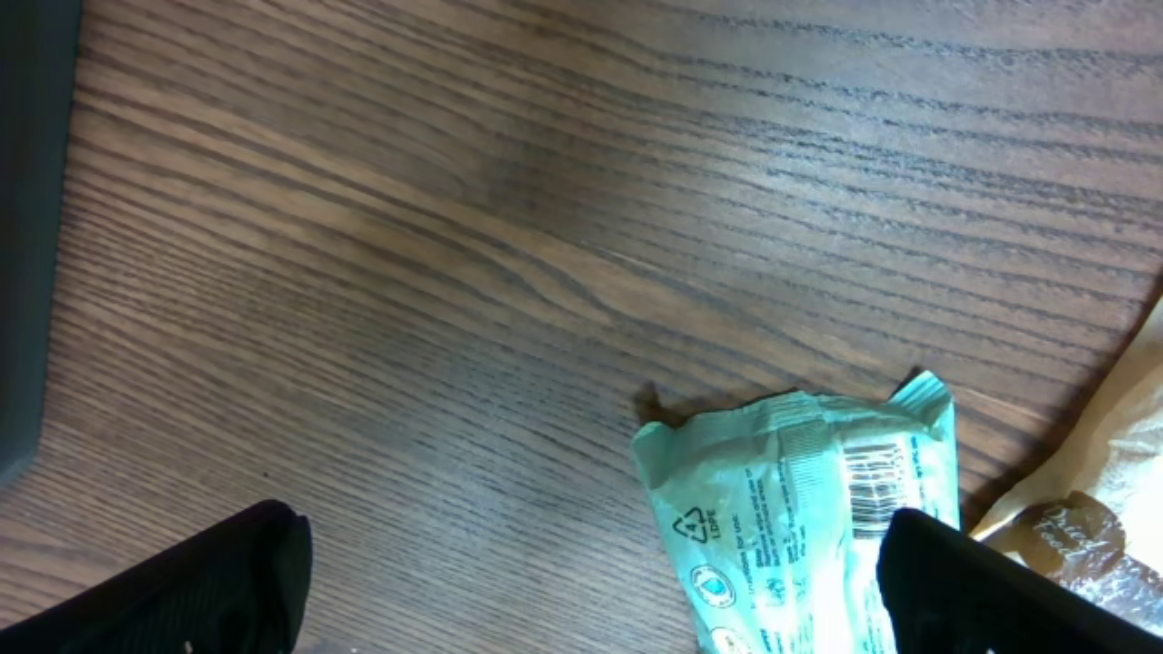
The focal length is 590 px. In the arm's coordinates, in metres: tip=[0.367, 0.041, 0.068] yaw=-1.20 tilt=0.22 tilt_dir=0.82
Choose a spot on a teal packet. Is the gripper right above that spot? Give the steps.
Teal packet: at (782, 478)
Where the gripper would land: (605, 381)
Gap right in the picture ~ 0.046 m
Gap up in the picture ~ -0.016 m
Picture right, in the arm's axes = (cos(yaw), sin(yaw)) = (cos(-1.20), sin(-1.20)) = (0.362, -0.932)
Picture up, in the arm's axes = (-sin(yaw), cos(yaw)) = (0.932, 0.362)
Move = gap right * picture right + gap up * picture up = 0.046 * (0.362, -0.932) + (-0.016) * (0.932, 0.362) = (0.002, -0.049) m
New position = tip + move = (0.367, 0.041) + (0.002, -0.049) = (0.369, -0.008) m
Distance to move = sqrt(0.002**2 + (-0.049)**2) = 0.049 m
Lined up (within 0.02 m)? 0.049 >= 0.02, so no
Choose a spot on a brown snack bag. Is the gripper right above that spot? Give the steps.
Brown snack bag: at (1076, 520)
Where the gripper would land: (605, 381)
Gap right in the picture ~ 0.117 m
Gap up in the picture ~ -0.024 m
Picture right, in the arm's axes = (cos(yaw), sin(yaw)) = (cos(-1.20), sin(-1.20)) = (0.362, -0.932)
Picture up, in the arm's axes = (-sin(yaw), cos(yaw)) = (0.932, 0.362)
Move = gap right * picture right + gap up * picture up = 0.117 * (0.362, -0.932) + (-0.024) * (0.932, 0.362) = (0.020, -0.118) m
New position = tip + move = (0.367, 0.041) + (0.020, -0.118) = (0.387, -0.077) m
Distance to move = sqrt(0.020**2 + (-0.118)**2) = 0.120 m
Lined up (within 0.02 m)? 0.120 >= 0.02, so no
